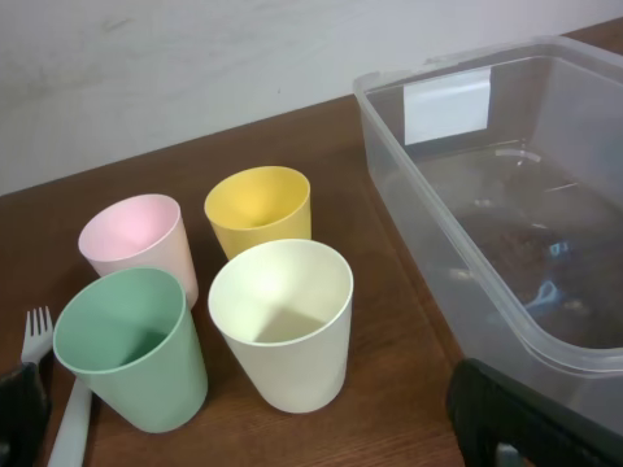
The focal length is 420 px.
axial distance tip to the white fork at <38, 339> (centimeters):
20.3
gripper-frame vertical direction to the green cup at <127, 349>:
down
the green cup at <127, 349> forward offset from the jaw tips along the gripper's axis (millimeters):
156
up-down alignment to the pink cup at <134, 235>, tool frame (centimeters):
down 7.8
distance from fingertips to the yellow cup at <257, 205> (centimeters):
24.9
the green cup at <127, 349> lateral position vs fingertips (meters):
left 0.086
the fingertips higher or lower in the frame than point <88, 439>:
higher
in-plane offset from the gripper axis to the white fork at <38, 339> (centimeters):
left 17.8, down 15.9
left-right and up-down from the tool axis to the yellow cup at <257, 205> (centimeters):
right 0.4, down 5.6
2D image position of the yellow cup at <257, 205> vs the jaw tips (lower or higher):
higher
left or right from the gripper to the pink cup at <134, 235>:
left
